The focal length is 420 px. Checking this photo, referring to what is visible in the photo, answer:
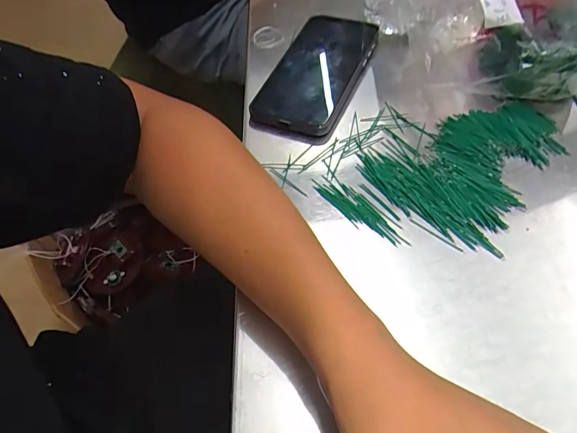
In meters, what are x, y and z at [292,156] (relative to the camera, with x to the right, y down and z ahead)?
(0.003, -0.051, 0.357)

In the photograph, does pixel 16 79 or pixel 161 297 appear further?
pixel 161 297

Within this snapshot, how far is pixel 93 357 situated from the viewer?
43.7 cm

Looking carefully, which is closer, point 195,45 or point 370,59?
point 370,59

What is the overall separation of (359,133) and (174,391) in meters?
0.344

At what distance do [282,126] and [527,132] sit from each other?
22.2cm

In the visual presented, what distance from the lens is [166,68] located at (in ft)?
2.747

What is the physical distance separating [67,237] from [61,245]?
0.039 meters

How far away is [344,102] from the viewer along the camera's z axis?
385 mm

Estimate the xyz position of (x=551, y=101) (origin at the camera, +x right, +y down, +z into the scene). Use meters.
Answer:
(0.234, -0.102, 0.372)

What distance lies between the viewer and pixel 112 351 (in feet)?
1.447

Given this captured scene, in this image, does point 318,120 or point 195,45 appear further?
point 195,45

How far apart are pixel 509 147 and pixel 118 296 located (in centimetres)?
69.5

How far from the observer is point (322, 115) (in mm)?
367

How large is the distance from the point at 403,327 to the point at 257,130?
22.3 centimetres

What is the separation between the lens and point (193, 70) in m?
0.828

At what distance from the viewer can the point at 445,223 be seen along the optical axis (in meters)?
0.309

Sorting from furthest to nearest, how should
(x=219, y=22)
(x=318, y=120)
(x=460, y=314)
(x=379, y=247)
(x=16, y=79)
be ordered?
(x=219, y=22), (x=318, y=120), (x=379, y=247), (x=460, y=314), (x=16, y=79)

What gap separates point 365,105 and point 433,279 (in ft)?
0.663

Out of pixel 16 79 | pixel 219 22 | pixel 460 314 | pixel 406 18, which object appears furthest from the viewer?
pixel 219 22

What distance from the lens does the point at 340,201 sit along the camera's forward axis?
12.95 inches

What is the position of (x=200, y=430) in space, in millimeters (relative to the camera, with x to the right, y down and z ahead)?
(-101, 247, 484)

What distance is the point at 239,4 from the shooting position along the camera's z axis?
761 millimetres
